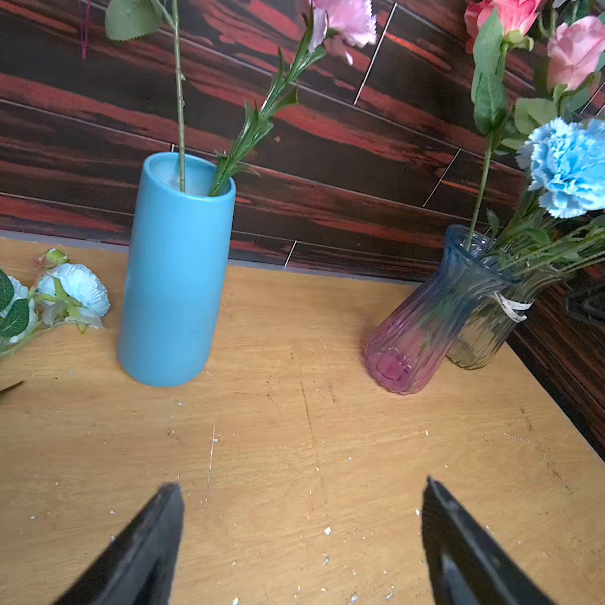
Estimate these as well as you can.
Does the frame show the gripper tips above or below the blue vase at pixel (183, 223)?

In the frame, the gripper tips are below the blue vase at pixel (183, 223).

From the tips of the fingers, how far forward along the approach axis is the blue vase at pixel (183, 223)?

0.197 m.

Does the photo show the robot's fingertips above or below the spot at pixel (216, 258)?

The robot's fingertips appear below the spot at pixel (216, 258) in the photo.

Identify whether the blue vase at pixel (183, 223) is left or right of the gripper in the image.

Left for the blue vase at pixel (183, 223).

